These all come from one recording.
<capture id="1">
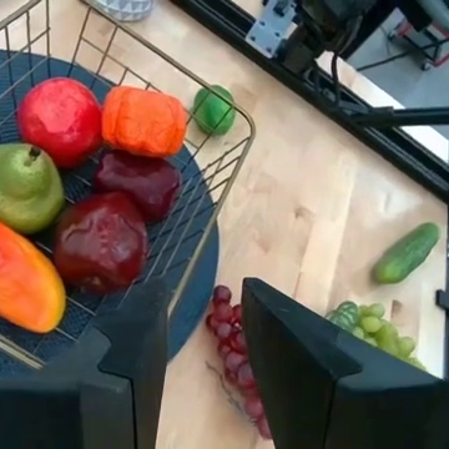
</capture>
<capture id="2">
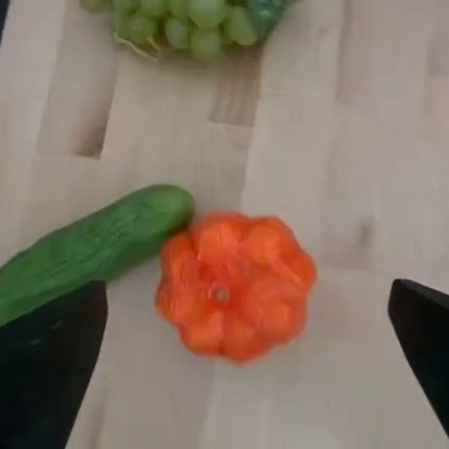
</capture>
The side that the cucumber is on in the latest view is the left.
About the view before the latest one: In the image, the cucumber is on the right.
